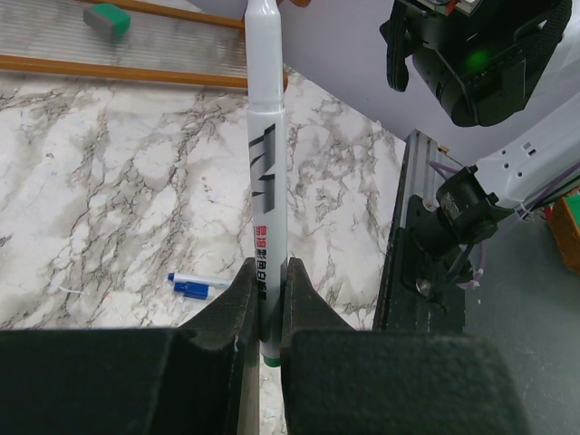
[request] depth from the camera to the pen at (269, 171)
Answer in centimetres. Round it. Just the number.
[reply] 9
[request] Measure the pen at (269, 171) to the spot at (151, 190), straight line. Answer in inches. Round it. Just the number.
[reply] 14
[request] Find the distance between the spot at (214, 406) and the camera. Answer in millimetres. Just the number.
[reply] 56
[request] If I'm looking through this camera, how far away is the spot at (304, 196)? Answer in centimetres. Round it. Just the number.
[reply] 51
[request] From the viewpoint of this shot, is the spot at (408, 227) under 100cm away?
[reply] yep
